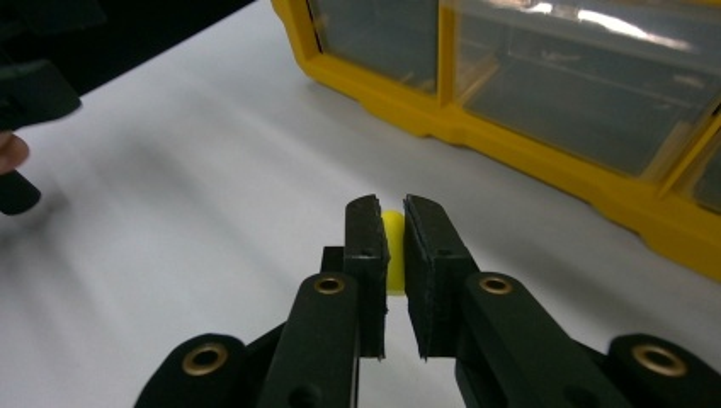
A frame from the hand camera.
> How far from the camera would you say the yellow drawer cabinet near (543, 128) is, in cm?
The camera is 19.4 cm from the yellow drawer cabinet near (543, 128).
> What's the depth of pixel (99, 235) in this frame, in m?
It's about 0.246 m away.
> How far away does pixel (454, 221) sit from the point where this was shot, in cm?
It's 20.6 cm away.
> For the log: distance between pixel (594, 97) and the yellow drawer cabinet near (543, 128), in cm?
It comes to 3.1 cm.
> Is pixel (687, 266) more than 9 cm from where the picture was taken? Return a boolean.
true
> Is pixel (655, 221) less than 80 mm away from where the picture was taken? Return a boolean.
false
